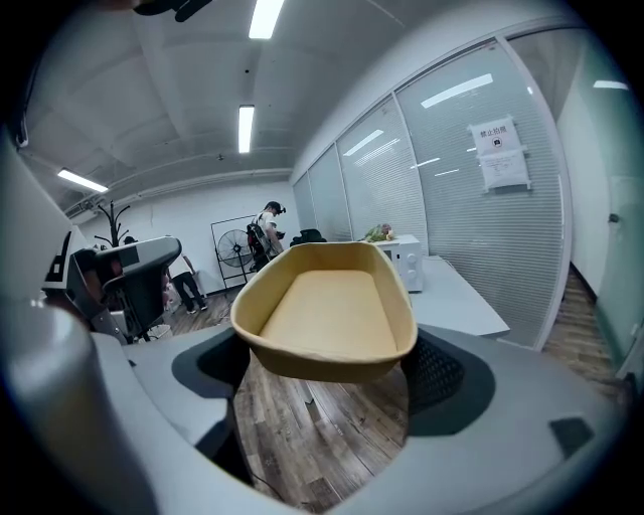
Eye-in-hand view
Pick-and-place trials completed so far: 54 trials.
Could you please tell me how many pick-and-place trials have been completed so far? So far, 54 trials have been completed.
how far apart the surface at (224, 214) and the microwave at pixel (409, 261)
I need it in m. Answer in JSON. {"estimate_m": 4.58}
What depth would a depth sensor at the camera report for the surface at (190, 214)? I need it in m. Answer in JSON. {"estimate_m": 3.39}
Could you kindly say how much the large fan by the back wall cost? Sorry, the photo can't show its price.
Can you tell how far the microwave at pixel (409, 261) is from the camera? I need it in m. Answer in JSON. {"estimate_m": 0.69}
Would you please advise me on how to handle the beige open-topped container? Please keep it level and grip it gently so that its sides don't bend.
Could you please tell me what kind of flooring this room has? Wood-look plank flooring.
